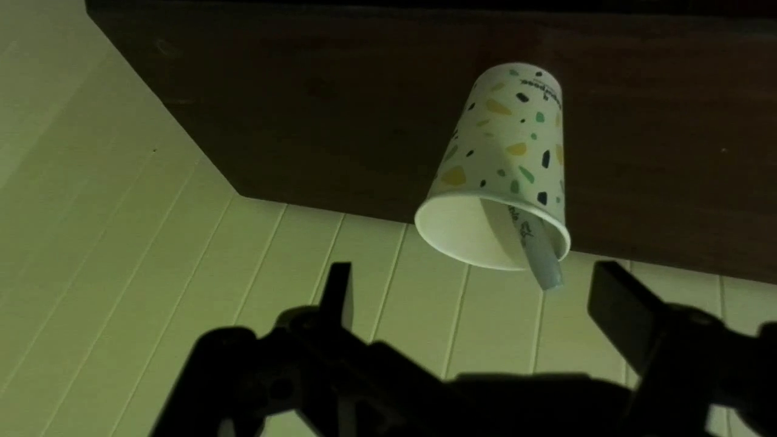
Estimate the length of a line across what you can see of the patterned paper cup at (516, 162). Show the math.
Actual size: about 13.0 cm
Edges: (481, 267), (548, 72)
Size in the image = sqrt((548 - 481)^2 + (267 - 72)^2) = 206 px
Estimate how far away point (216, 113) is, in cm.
42.7
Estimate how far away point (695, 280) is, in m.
0.456
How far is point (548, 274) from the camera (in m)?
0.257
